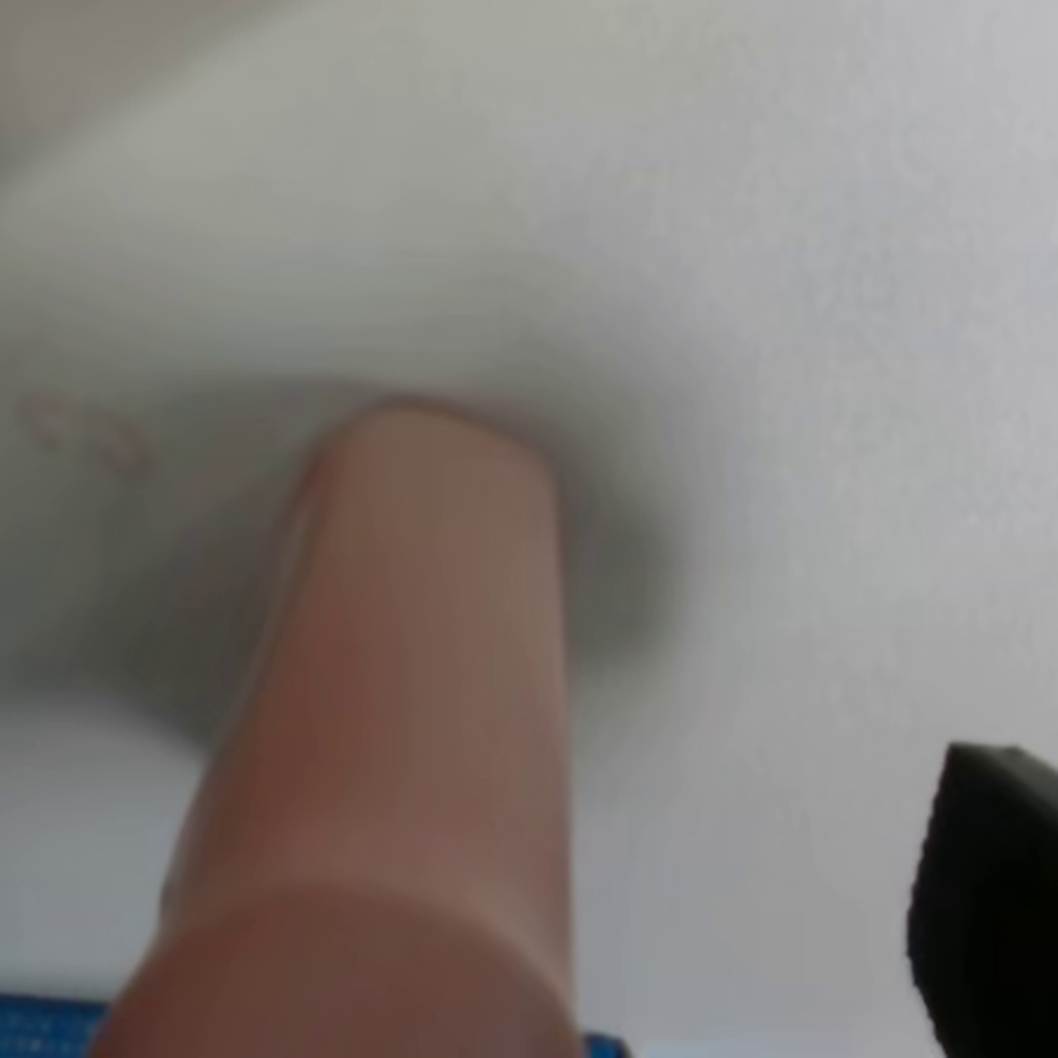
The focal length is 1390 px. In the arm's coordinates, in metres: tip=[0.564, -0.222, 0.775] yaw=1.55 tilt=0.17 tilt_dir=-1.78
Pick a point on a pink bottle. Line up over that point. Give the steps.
Pink bottle: pixel (391, 738)
Going straight down, the gripper lands at: (435, 617)
Gap right in the picture ≈ 0.002 m
Gap up in the picture ≈ 0.021 m (as if seen from straight overhead; perspective puts the point's pixel below the landing spot)
Picture right, in the arm's axes = (cos(yaw), sin(yaw)) = (cos(1.55), sin(1.55)) = (0.021, 1.000)
Picture up, in the arm's axes = (-sin(yaw), cos(yaw)) = (-1.000, 0.021)
Move = gap right × picture right + gap up × picture up = 0.002 × (0.021, 1.000) + 0.021 × (-1.000, 0.021) = (-0.021, 0.002) m
Target = tip + move = (0.564, -0.222) + (-0.021, 0.002) = (0.543, -0.220) m
Length of the move = √((-0.021)² + 0.002²) = 0.021 m
Lined up before moving (within 0.02 m)? 0.021 ≥ 0.02, so no
